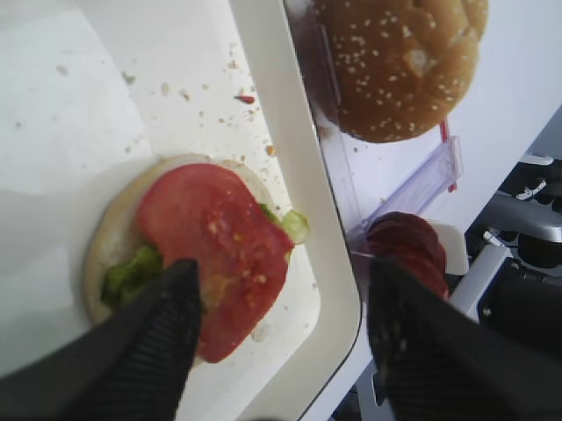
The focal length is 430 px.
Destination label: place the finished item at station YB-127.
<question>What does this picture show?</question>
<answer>A gripper hovers over a pale tray holding a bun base topped with green bits and red tomato, with a seeded bun top and a container of dark red food nearby.</answer>
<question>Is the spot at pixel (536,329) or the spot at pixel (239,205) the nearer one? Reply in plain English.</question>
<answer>It's the spot at pixel (239,205).</answer>
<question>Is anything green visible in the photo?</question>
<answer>Yes, some green bits</answer>
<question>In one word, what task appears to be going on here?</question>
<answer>Cooking</answer>
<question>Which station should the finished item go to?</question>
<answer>Station YB-127</answer>
